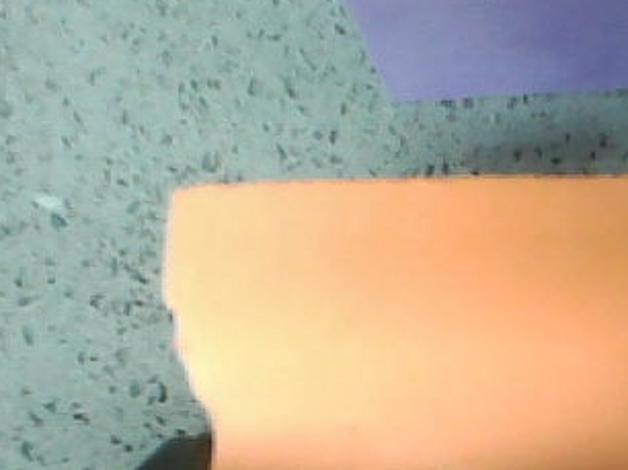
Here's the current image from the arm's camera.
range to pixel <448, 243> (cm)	9.3
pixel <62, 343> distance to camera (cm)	19.9
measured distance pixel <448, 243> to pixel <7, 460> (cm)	13.2
